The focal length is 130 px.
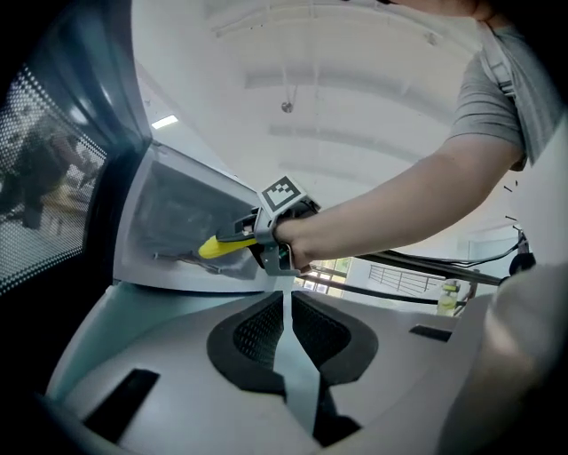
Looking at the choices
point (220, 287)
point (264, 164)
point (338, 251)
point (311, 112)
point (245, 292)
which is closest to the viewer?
point (338, 251)

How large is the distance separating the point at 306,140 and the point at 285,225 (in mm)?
3651

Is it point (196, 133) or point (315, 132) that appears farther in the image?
point (315, 132)

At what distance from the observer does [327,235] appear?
0.17m

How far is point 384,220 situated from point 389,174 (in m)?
4.41

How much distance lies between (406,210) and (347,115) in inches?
126.41

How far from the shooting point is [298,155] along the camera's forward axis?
3611mm

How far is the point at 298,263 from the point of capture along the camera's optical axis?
20.0 centimetres

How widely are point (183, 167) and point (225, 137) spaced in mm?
2668

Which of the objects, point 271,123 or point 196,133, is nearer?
point 196,133

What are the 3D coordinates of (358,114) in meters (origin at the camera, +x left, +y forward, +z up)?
(-1.467, 1.995, 2.248)

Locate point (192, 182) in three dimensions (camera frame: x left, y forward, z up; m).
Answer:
(0.162, 0.203, 0.078)

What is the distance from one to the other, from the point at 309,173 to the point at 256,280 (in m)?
4.40

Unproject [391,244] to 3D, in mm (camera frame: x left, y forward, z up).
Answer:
(-130, 136, -21)

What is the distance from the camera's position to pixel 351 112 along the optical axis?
2.02 meters

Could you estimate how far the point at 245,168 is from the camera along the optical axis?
3.00 metres

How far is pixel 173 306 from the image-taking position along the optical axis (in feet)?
0.55

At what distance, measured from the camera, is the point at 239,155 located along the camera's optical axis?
8.685ft

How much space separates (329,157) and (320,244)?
390.7cm

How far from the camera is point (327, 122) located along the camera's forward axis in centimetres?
240.2

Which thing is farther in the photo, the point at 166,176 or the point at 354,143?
the point at 354,143

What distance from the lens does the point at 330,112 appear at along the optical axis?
7.088 ft

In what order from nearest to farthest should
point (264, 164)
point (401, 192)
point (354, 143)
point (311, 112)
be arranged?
point (401, 192), point (311, 112), point (354, 143), point (264, 164)
